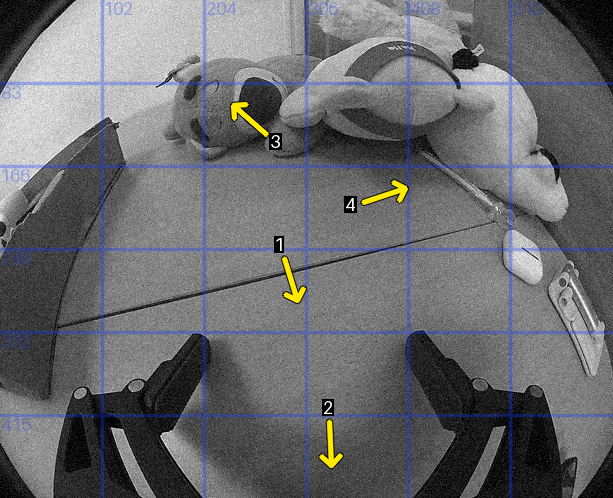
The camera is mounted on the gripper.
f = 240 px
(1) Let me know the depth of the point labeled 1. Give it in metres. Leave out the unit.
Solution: 0.129
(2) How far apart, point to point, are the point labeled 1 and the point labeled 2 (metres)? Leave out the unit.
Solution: 0.089
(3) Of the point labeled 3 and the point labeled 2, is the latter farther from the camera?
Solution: no
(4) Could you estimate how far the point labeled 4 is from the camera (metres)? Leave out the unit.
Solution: 0.190
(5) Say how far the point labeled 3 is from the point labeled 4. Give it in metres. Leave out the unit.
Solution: 0.177
